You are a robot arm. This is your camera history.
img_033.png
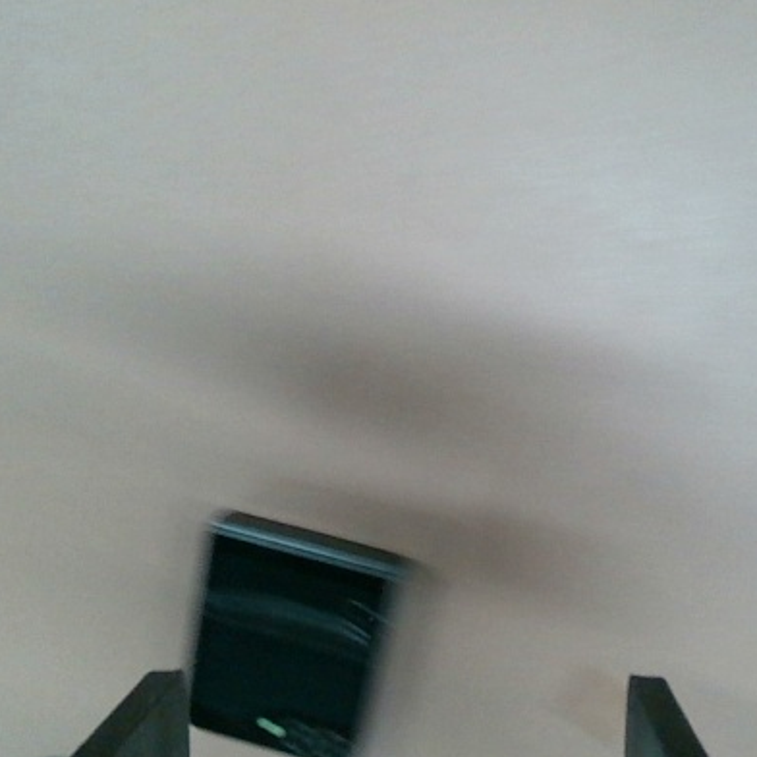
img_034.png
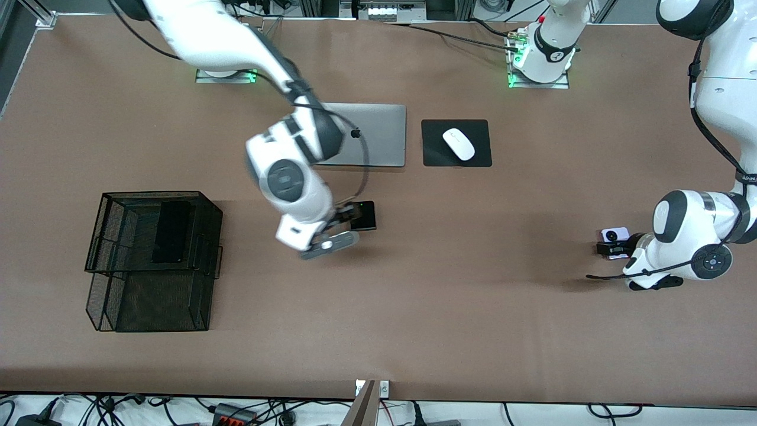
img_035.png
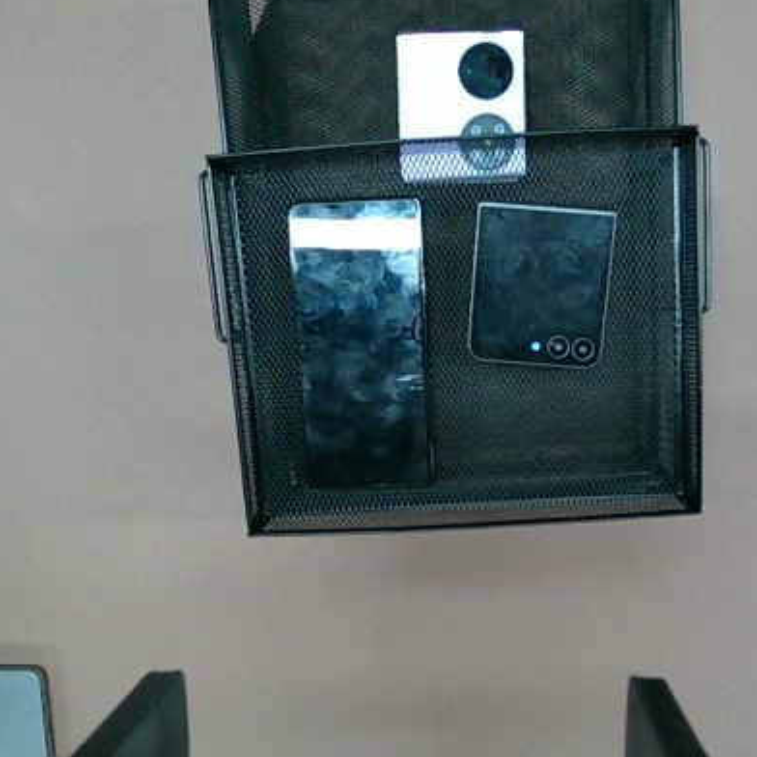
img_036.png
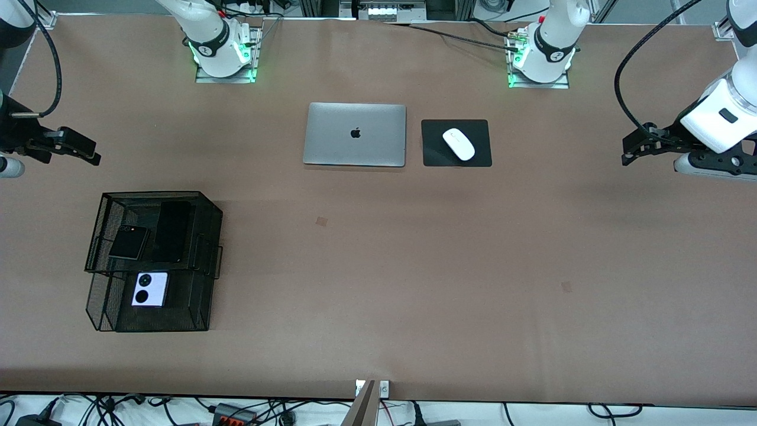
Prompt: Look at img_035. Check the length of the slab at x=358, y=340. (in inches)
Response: 6.2 inches

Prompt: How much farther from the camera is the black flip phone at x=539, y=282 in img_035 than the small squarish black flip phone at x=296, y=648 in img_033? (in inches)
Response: 5.1 inches

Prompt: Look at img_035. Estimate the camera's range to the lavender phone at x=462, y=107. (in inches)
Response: 17.3 inches

